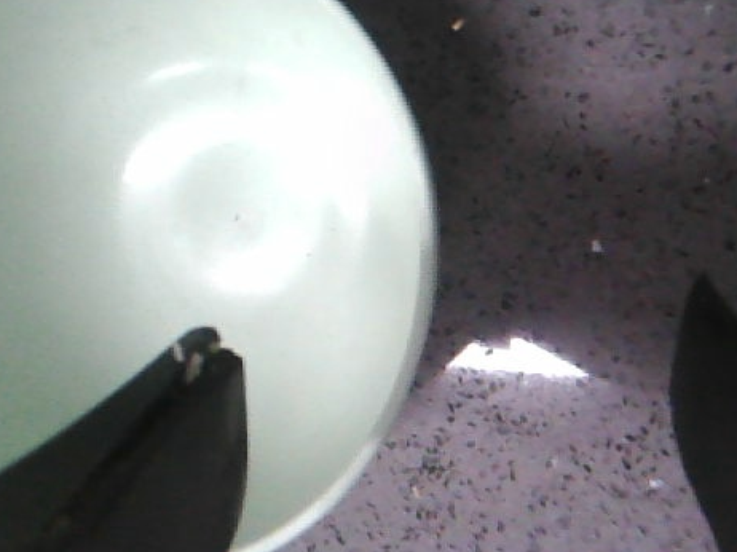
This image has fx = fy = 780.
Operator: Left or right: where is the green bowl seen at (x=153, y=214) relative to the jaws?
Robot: left
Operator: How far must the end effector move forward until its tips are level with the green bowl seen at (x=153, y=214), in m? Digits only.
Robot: 0.099
